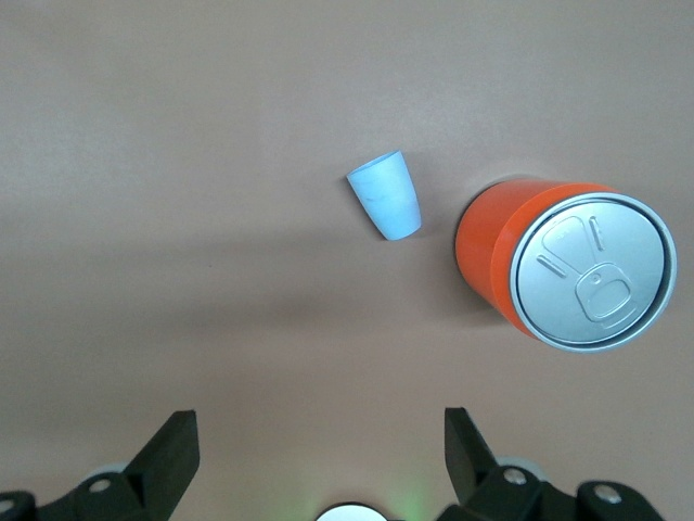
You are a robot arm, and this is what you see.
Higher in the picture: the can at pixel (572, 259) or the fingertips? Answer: the can at pixel (572, 259)
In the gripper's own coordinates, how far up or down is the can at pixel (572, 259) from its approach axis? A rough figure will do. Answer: 0.03 meters up
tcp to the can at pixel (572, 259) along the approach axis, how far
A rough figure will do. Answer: 0.25 meters
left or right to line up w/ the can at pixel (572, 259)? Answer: right
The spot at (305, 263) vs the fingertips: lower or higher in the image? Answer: higher
